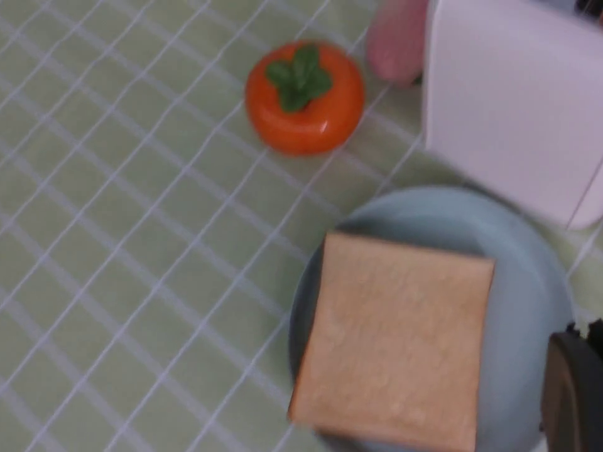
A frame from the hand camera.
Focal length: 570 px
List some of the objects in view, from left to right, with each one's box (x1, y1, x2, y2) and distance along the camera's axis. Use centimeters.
- bread slice: [288, 232, 494, 452]; 36.1 cm
- blue-gray plate: [289, 187, 573, 452]; 38.9 cm
- pink object: [366, 0, 428, 86]; 40.5 cm

